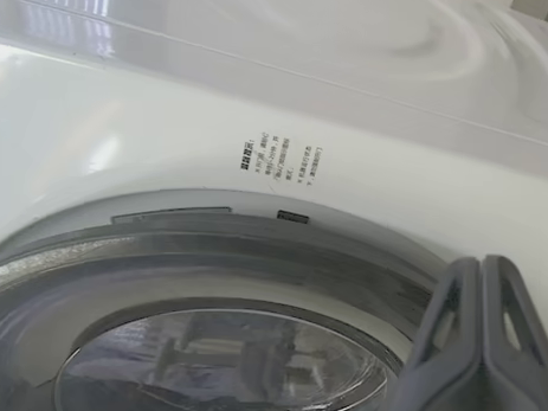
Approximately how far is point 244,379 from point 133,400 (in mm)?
103

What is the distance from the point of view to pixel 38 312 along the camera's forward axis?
430mm

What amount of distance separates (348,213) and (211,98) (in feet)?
0.36

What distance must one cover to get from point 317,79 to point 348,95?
0.87 inches

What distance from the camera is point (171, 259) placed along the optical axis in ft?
1.25

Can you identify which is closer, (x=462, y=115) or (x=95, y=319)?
(x=462, y=115)

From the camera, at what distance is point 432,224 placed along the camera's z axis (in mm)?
378

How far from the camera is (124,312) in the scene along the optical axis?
438 mm

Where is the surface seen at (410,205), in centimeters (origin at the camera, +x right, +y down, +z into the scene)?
(8.6, 0.1, 37.2)

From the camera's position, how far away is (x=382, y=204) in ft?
1.23

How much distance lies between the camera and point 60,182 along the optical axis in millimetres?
407

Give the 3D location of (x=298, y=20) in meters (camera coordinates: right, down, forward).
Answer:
(0.018, -0.136, 0.437)

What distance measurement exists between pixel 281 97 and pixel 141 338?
24.9cm

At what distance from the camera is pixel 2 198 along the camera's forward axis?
415mm

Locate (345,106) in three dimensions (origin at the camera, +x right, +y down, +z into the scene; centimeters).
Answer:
(4.3, -6.1, 36.1)

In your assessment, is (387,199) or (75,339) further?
(75,339)

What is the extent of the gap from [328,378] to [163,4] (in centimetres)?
32.9

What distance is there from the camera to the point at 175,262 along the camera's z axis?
0.38m

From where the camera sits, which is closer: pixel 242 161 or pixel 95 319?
pixel 242 161

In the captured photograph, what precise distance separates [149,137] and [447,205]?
0.605 ft

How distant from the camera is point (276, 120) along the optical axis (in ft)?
1.16
